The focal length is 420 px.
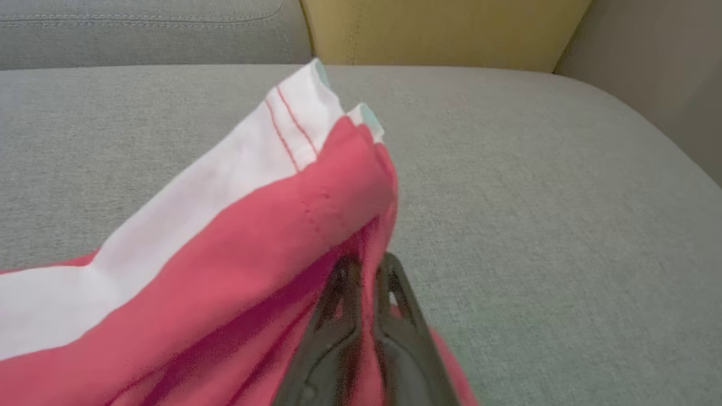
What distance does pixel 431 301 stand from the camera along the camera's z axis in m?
0.214

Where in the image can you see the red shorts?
(72, 366)

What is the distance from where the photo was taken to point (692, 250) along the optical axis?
10.63 inches

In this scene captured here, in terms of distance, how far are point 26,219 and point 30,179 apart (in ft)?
0.110

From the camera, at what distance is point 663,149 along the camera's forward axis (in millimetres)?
352

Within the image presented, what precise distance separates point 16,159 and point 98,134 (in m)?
0.047

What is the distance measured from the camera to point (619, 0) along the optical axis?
437 millimetres

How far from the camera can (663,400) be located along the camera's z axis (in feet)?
0.640

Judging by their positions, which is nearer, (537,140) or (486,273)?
(486,273)

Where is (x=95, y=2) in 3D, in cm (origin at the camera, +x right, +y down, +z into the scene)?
(-23.6, -17.9, 36.6)

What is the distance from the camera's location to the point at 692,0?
0.371 meters

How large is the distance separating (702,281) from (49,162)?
40.0cm

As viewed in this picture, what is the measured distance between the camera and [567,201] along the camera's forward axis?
0.282m

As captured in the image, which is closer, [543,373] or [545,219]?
[543,373]

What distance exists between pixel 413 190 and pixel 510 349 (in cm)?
10.8

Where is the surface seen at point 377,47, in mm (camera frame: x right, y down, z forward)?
(17, -159, 428)

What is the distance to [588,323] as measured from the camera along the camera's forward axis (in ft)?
0.715

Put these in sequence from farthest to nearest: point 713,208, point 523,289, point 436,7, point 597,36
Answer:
1. point 597,36
2. point 436,7
3. point 713,208
4. point 523,289
